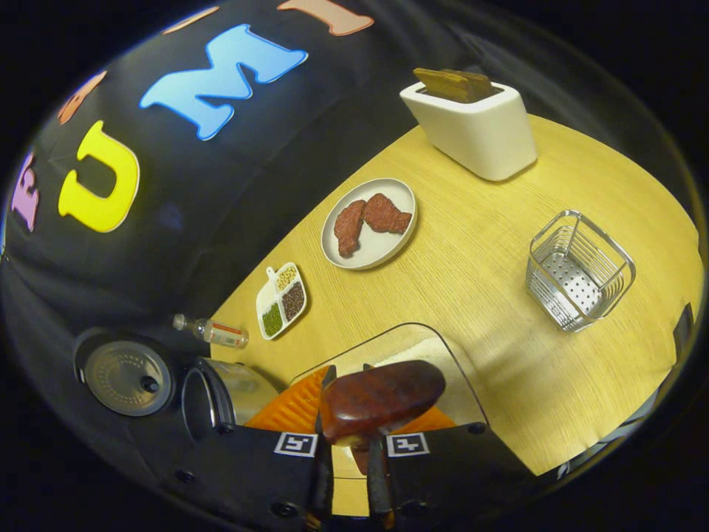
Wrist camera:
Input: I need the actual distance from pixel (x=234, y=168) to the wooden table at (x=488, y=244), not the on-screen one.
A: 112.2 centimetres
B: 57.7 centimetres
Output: B: 57.7 centimetres
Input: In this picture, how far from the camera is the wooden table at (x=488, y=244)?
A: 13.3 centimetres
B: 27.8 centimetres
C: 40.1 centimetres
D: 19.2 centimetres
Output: B: 27.8 centimetres
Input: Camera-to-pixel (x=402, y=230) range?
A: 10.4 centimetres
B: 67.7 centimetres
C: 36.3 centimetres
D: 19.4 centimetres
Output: C: 36.3 centimetres
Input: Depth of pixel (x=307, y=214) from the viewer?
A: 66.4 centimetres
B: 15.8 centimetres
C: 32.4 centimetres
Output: A: 66.4 centimetres
